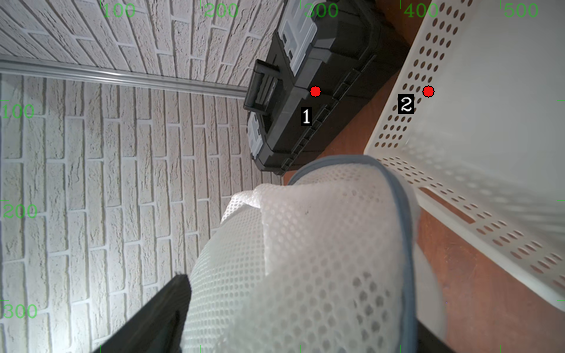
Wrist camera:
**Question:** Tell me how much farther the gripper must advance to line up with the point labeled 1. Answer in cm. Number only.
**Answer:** 32.2

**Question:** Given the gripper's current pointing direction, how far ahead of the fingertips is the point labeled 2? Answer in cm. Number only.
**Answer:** 27.0

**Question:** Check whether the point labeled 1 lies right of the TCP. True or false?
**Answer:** True.

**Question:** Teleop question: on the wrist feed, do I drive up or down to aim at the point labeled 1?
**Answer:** up

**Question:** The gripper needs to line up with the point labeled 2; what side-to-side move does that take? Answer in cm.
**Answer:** right: 24.2

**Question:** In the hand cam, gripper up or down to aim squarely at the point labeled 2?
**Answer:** up

